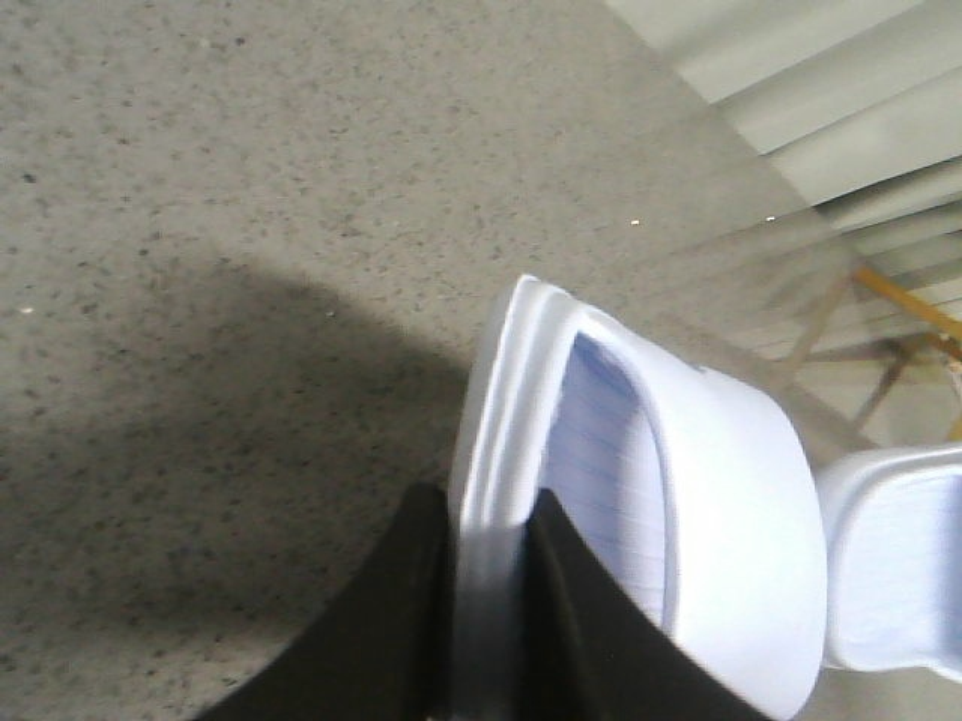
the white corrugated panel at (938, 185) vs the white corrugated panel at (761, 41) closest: The white corrugated panel at (761, 41)
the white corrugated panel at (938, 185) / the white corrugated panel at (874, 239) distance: 13.4 centimeters
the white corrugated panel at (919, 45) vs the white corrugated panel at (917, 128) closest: The white corrugated panel at (919, 45)
